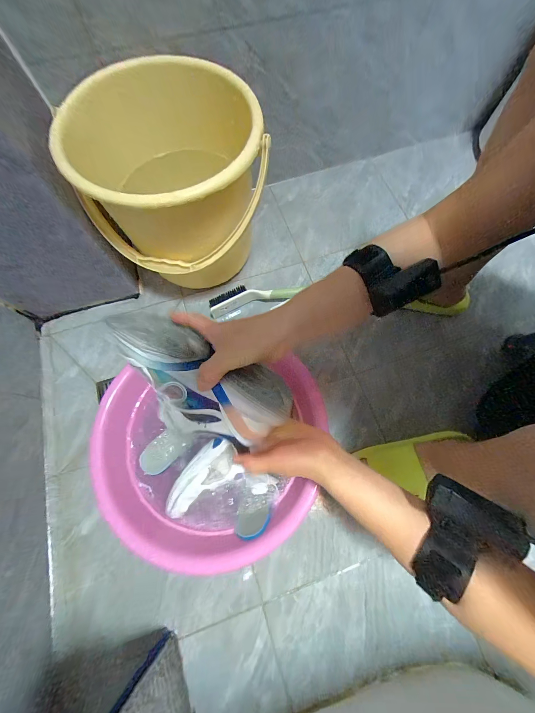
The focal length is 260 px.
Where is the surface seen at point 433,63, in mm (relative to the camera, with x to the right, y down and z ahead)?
(393, -696, 612)

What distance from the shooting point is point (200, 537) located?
0.372 metres

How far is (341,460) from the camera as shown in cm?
27.8

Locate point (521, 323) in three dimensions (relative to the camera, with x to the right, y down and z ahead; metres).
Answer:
(0.577, -0.076, 0.581)

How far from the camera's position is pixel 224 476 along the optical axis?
15.52 inches

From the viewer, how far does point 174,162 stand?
0.551 m

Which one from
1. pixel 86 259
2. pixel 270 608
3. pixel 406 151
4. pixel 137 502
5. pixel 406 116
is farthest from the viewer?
pixel 406 151

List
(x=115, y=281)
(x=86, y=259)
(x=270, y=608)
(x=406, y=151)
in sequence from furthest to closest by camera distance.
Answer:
(x=406, y=151) → (x=115, y=281) → (x=86, y=259) → (x=270, y=608)

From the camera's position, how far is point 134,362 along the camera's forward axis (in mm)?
264

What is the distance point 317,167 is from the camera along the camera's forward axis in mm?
712

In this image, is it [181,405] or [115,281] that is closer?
[181,405]

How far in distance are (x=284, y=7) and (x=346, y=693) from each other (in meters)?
1.021

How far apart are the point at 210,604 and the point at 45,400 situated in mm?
480

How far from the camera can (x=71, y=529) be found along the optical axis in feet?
1.461

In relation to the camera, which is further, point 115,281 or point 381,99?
point 381,99

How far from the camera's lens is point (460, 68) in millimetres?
646

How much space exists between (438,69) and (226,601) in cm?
122.3

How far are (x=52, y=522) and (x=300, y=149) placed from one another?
959 millimetres

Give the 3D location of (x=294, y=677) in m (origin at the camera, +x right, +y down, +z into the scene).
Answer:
(0.041, 0.490, 0.389)

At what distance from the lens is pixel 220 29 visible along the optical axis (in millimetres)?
401

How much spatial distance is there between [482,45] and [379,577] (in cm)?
118.3

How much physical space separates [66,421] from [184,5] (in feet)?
2.157

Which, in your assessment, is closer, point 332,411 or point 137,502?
point 137,502
